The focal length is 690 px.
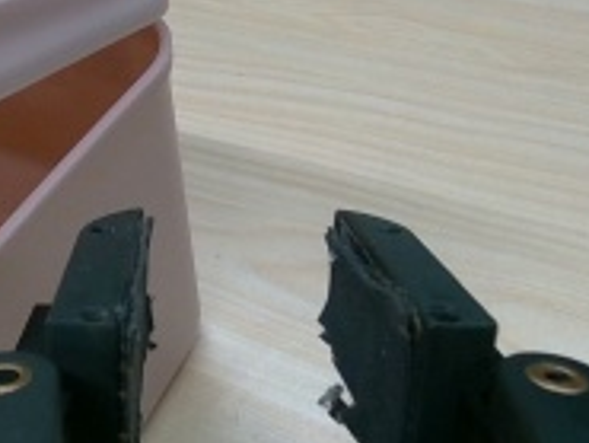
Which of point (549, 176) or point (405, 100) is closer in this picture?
point (549, 176)

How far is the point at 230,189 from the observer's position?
31.6cm

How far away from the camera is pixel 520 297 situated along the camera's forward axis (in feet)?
0.91

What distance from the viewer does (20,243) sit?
131 mm

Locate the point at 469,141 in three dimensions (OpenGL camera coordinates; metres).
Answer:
(0.079, 0.037, -0.338)

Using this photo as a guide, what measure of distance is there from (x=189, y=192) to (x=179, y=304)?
96 millimetres

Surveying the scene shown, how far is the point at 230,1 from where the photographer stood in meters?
0.43

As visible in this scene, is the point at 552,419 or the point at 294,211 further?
the point at 294,211

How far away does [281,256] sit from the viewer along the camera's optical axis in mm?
289

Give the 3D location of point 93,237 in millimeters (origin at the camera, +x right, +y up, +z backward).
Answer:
(-27, -2, -92)

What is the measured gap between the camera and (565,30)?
0.40 metres

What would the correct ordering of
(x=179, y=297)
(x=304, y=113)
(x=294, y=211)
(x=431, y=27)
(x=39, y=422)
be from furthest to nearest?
(x=431, y=27)
(x=304, y=113)
(x=294, y=211)
(x=179, y=297)
(x=39, y=422)

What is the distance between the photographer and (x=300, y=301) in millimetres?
274

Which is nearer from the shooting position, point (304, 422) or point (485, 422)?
point (485, 422)

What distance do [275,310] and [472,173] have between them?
0.375 ft

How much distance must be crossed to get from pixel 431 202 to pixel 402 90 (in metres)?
0.08

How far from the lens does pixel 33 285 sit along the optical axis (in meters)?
0.13

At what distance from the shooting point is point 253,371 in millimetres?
252

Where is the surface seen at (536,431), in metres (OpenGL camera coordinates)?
(0.021, -0.019, -0.066)

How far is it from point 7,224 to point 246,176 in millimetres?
197

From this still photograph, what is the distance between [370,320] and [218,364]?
0.17 metres

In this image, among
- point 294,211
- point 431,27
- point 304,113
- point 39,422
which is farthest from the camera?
point 431,27

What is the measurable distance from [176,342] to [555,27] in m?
0.28
